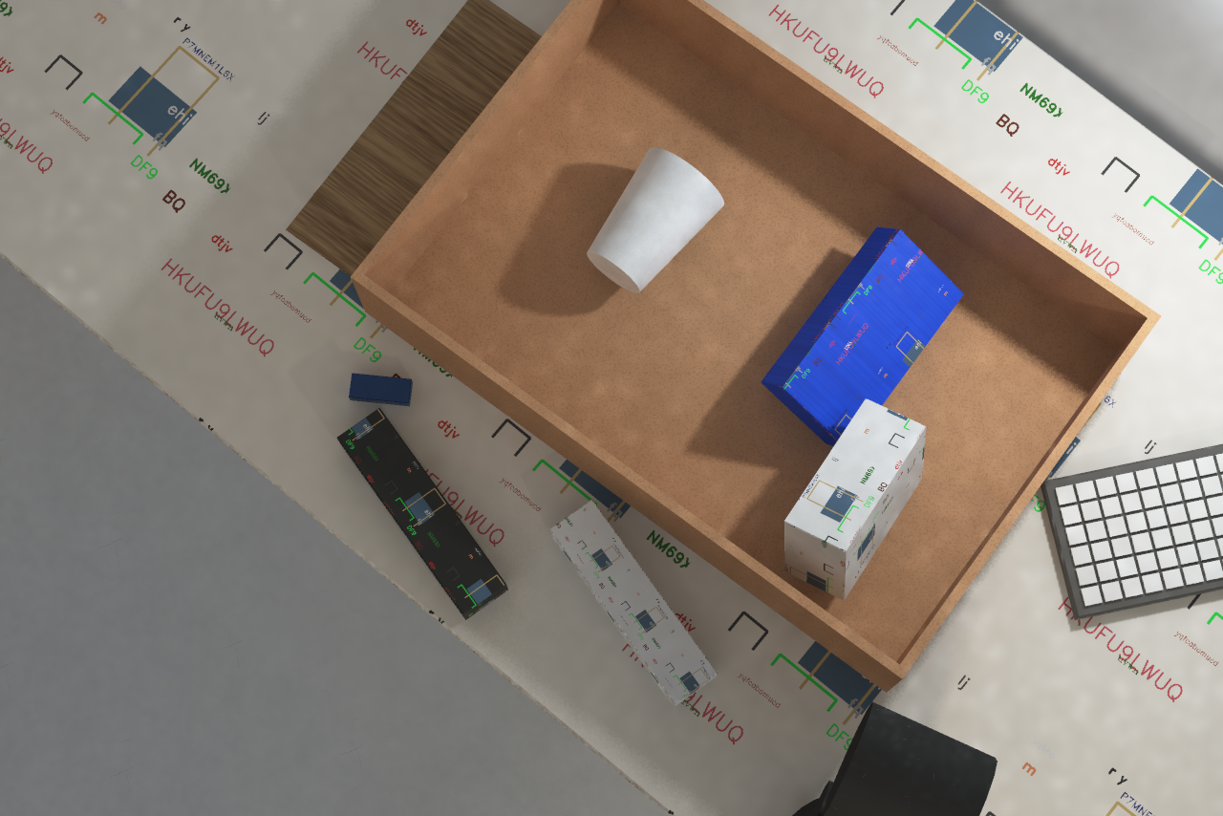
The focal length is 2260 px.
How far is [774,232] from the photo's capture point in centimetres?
214.3

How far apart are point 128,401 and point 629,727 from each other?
125.9 centimetres

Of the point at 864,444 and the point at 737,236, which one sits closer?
the point at 864,444

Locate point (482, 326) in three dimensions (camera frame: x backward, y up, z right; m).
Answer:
(-2.125, 0.077, -0.122)

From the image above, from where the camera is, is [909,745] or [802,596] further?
[802,596]

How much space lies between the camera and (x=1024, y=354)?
2116mm

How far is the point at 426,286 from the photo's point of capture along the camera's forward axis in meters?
2.13

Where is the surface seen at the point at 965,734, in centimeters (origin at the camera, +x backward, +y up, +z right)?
(-204.2, -29.5, 32.0)

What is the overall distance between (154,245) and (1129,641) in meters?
0.98

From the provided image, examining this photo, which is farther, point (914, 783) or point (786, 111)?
point (786, 111)

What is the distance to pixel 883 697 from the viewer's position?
2050 millimetres

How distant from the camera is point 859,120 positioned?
2048mm

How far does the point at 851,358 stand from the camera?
80.77 inches

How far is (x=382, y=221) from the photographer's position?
2.15 m

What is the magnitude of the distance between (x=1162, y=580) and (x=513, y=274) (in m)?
0.66

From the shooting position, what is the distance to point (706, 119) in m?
2.17

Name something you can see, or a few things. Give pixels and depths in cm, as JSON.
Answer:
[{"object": "box", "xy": [422, 513], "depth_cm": 204.9}]

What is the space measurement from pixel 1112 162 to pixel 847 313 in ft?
1.07
